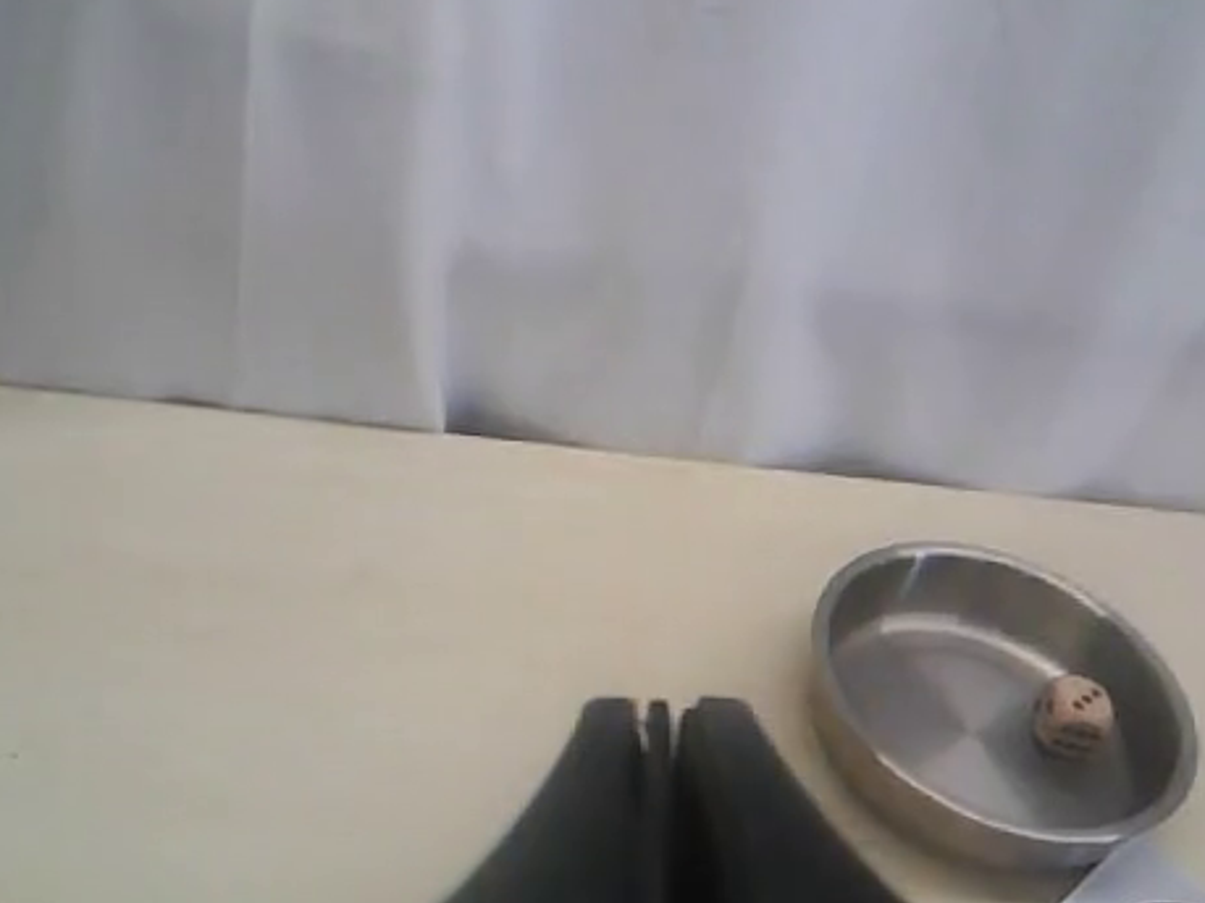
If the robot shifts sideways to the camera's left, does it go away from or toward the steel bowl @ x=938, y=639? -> away from
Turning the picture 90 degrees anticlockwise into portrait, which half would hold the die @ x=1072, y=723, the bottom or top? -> top
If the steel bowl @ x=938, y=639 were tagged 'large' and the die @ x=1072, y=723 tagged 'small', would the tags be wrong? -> no
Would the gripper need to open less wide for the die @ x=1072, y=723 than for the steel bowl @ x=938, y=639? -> yes
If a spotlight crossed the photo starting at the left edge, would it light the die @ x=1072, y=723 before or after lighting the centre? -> after
